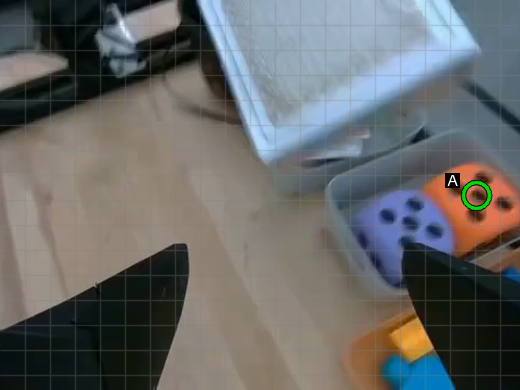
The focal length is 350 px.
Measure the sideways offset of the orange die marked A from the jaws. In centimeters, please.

right by 21.3 centimeters

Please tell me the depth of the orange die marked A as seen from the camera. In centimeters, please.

36.1 centimeters

